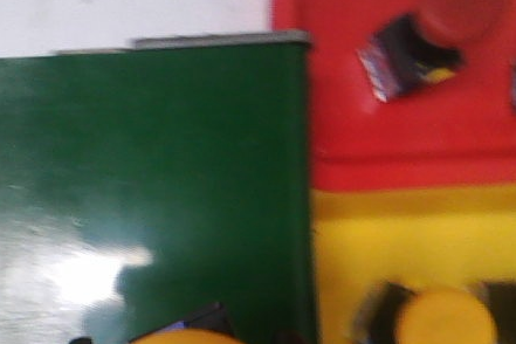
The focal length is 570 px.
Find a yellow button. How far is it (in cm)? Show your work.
Position in the image: (445, 332)
Opposite edges: (396, 332), (495, 332)
Size in the image = 495 - 396 = 99 px
Real size ~ 3.9 cm
Distance from the camera = focal length * real size / size in the image = 570 * 3.9 / 99 = 22.5 cm
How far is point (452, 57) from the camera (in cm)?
27.5
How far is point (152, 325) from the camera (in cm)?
23.4
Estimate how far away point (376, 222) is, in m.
0.307
